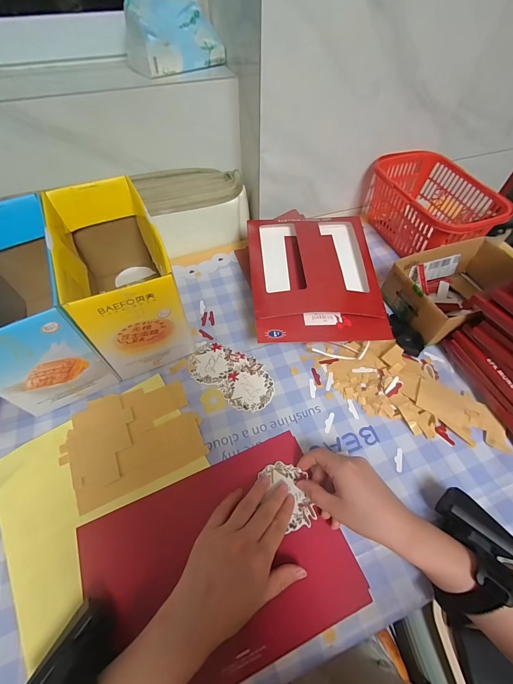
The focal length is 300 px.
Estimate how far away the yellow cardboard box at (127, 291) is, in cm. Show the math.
Edges: (85, 183), (141, 373)
Actual span ≈ 27.9 cm
Apparent span = √((141 - 85)² + (373 - 183)²) = 198 px
Depth = focal length · actual span / apparent span = 300 · 27.9 / 198 = 42.3 cm
